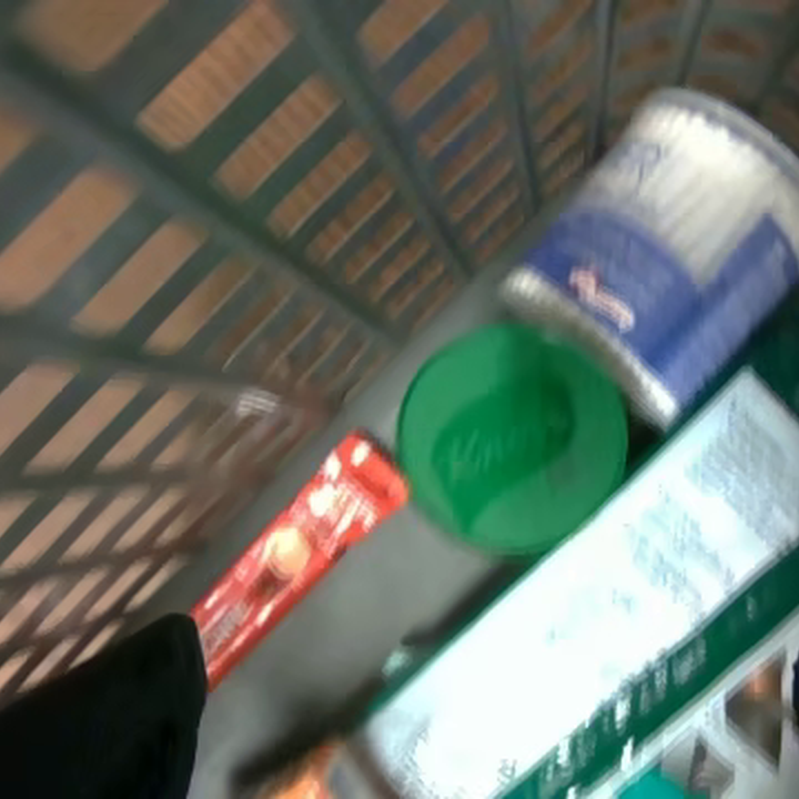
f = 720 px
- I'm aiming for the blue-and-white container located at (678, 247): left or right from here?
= right
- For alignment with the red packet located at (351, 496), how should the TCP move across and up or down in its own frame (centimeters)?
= left: 5.5 and down: 8.7
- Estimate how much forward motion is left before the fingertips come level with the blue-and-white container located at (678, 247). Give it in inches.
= 5.5
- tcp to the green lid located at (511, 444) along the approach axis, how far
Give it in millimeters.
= 108
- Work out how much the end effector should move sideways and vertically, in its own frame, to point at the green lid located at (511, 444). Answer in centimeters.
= right: 0.6 and down: 3.0
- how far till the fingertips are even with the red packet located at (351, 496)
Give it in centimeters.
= 16.8
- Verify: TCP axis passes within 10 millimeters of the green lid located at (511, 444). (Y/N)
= N
